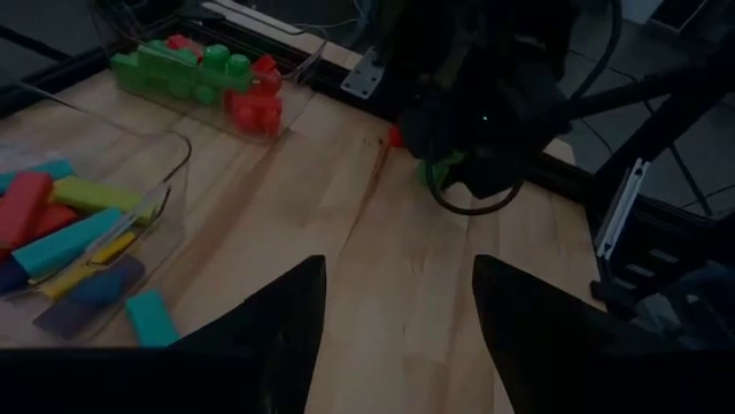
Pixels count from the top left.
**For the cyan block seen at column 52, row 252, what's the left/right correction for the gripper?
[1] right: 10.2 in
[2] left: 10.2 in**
2

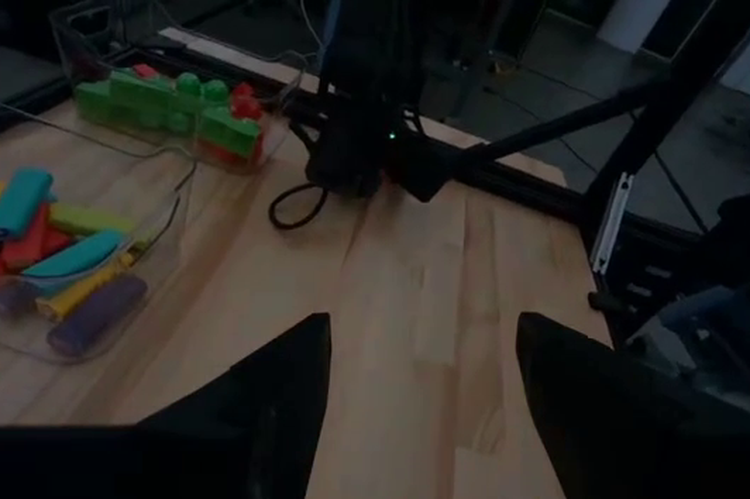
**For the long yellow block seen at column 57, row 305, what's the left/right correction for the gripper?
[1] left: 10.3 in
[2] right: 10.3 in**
1

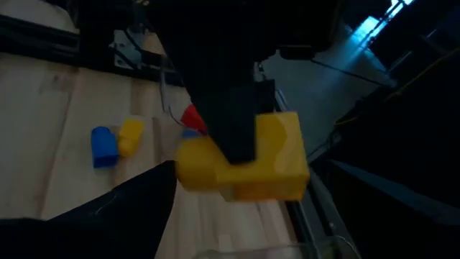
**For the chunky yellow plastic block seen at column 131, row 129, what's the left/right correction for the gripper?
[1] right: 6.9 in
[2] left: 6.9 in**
2

